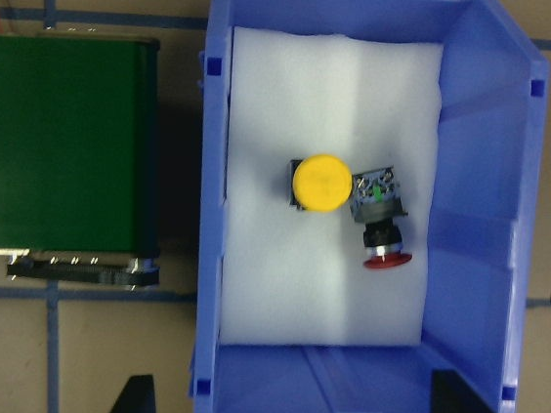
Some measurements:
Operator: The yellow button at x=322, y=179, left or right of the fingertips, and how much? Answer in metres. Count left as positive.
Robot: -0.031
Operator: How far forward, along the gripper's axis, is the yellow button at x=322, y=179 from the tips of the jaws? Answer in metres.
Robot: 0.141
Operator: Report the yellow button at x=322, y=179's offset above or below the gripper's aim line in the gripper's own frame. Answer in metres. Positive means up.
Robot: 0.068
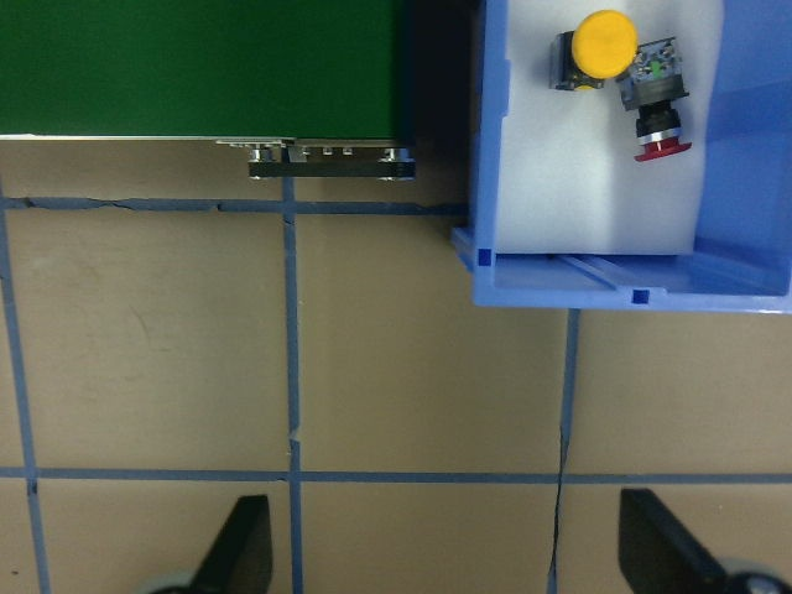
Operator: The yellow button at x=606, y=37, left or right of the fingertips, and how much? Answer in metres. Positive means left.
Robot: -0.111
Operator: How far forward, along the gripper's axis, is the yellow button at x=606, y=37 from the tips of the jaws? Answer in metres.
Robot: 0.204
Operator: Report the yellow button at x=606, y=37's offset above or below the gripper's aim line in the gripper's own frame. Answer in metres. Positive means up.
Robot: 0.191
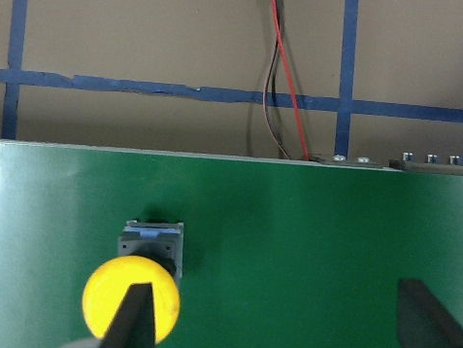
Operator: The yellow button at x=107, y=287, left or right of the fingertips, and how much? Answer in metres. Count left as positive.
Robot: 0.071
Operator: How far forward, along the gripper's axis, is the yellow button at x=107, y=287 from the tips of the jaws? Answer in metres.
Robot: 0.040
